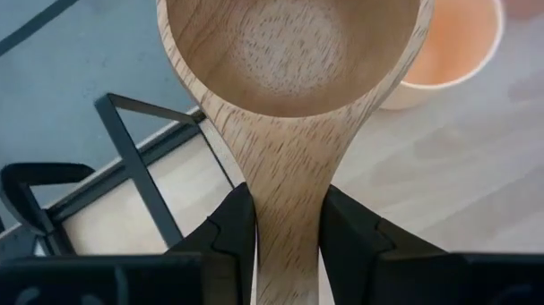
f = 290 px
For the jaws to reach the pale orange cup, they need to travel 0.133 metres to the right, 0.068 metres up and 0.119 metres forward.
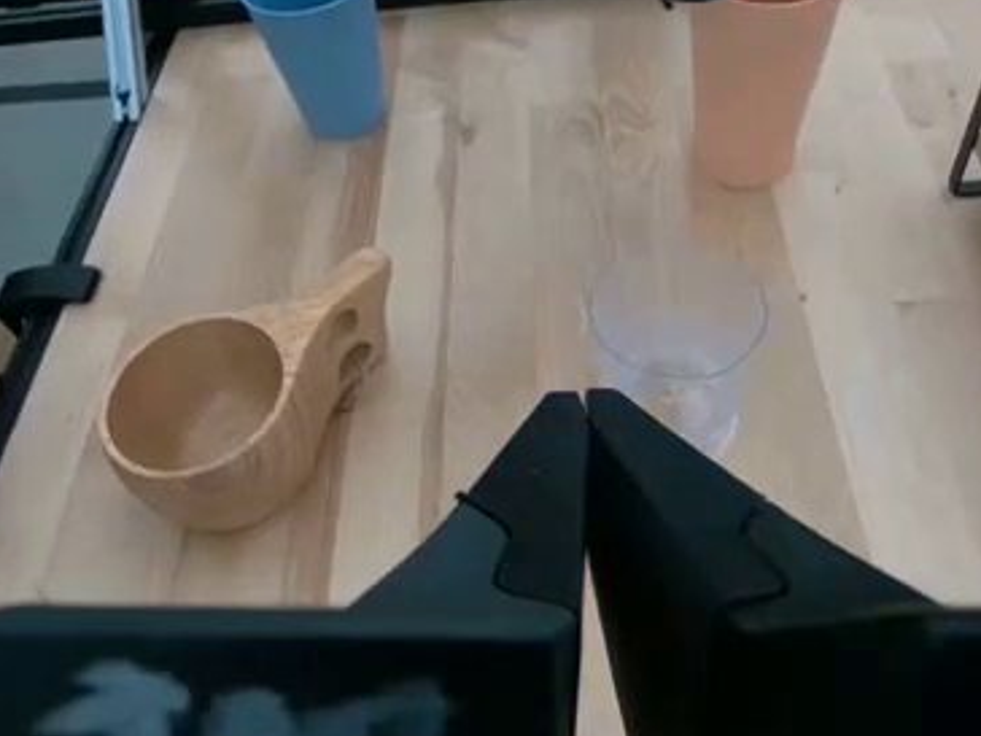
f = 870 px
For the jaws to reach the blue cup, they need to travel 0.115 metres to the left, 0.002 metres up and 0.431 metres forward.
